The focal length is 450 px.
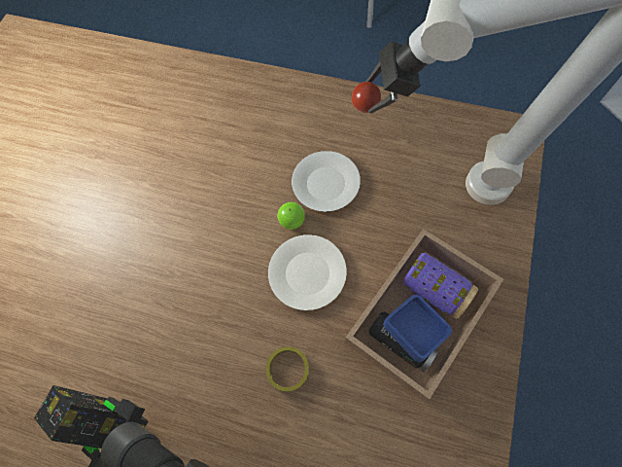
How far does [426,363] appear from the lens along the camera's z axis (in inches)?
35.97

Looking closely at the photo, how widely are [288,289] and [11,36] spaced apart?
47.49 inches

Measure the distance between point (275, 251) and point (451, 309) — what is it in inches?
16.38

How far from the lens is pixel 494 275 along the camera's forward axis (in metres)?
0.96

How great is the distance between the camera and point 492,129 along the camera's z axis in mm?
1184

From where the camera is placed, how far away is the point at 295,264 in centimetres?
106.6

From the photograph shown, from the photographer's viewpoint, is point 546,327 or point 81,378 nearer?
point 81,378

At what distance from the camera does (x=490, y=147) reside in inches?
39.70

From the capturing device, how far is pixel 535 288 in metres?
1.83

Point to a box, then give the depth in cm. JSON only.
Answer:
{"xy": [78, 417], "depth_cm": 77.3}

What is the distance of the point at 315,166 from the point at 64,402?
0.74 metres

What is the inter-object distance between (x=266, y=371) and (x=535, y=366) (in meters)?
1.24

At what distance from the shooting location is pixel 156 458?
673mm

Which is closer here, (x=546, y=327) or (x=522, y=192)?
(x=522, y=192)

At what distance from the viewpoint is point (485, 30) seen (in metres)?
0.71

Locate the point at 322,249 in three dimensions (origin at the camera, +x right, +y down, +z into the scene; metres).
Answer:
(0.027, 0.038, 1.069)

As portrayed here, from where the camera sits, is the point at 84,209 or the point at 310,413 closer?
the point at 310,413

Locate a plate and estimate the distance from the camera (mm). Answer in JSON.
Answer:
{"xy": [326, 181], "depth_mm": 1146}

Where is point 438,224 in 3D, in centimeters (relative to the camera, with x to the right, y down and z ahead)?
(31.2, -2.3, 109.0)
